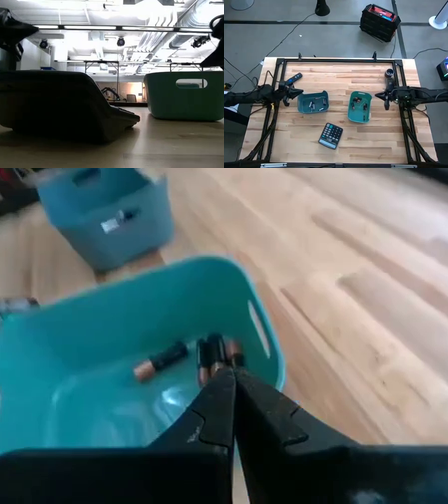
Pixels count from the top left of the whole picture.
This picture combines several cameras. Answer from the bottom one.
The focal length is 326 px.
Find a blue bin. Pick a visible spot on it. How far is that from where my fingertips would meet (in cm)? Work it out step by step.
Where the fingertips would meet: pixel (237, 381), depth ≈ 10.9 cm
Blue bin: pixel (105, 210), depth ≈ 34.9 cm
Ahead = object depth − fingertip depth = 34.9 − 10.9 = 24.0 cm
Right of the fingertips ≈ -11.9 cm
Down from the fingertips ≈ -14.3 cm
Total distance = √(ahead² + right² + down²) = √(24.0² + (-11.9)² + (-14.3)²) = 30.4 cm
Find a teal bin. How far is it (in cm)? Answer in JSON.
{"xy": [80, 344], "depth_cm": 28.4}
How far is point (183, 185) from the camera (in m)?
0.537
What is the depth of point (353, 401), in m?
0.230
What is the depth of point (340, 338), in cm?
26.8
